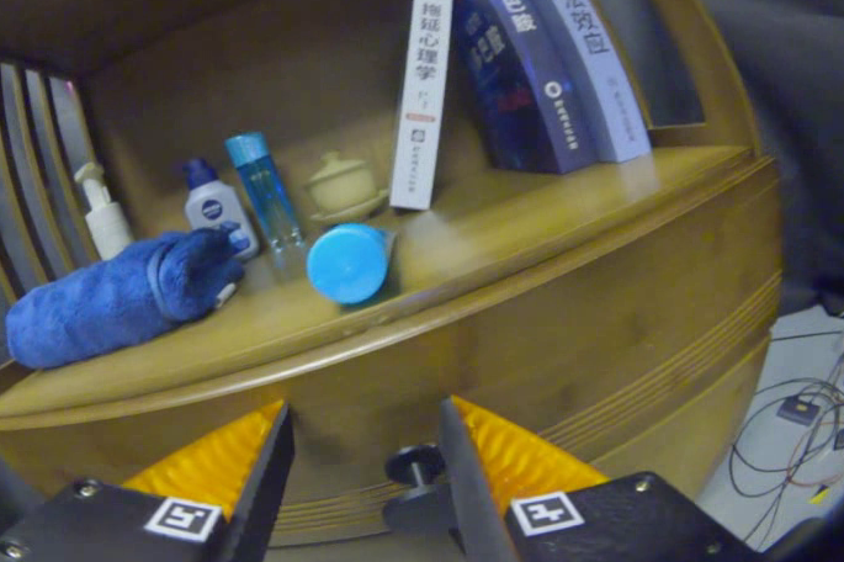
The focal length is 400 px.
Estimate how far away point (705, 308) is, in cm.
14.9
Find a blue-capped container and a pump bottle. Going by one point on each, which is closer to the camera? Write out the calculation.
Blue-capped container: at (350, 264), depth ≈ 14.4 cm
Pump bottle: at (104, 212), depth ≈ 37.1 cm
Depths: 14.4 < 37.1
Closer: blue-capped container
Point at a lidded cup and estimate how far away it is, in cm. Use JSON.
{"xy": [343, 185], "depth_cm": 37.6}
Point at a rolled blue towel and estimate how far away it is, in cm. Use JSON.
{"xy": [112, 298], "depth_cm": 19.7}
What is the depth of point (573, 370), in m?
0.147
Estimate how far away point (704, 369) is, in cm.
15.3
